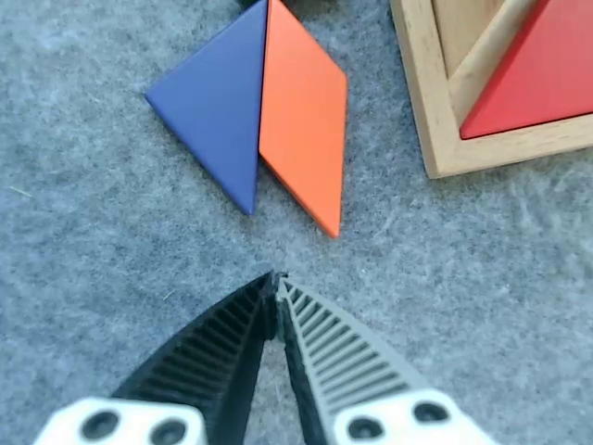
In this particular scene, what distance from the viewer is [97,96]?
12.7 cm

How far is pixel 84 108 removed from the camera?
4.97 inches

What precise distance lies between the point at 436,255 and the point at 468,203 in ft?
0.06

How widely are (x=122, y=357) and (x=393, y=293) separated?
0.08 meters

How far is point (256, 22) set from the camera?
121mm

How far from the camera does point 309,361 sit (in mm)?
87

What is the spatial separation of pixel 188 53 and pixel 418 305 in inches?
4.17

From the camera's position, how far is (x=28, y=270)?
123 millimetres

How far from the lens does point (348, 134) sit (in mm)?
132

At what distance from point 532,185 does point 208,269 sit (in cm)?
10.6

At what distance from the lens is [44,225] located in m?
0.12

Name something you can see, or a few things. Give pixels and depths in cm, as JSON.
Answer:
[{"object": "blue triangle", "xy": [218, 102], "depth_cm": 12.0}, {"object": "orange parallelogram", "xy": [304, 116], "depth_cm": 12.2}]

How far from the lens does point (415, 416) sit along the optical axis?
7.1 cm

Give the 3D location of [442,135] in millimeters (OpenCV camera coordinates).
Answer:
(44, -26, 125)

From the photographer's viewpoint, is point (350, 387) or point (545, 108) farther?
point (545, 108)

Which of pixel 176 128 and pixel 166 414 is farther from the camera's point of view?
pixel 176 128

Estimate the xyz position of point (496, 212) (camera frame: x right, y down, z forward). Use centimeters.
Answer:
(6.4, -0.4, 13.4)
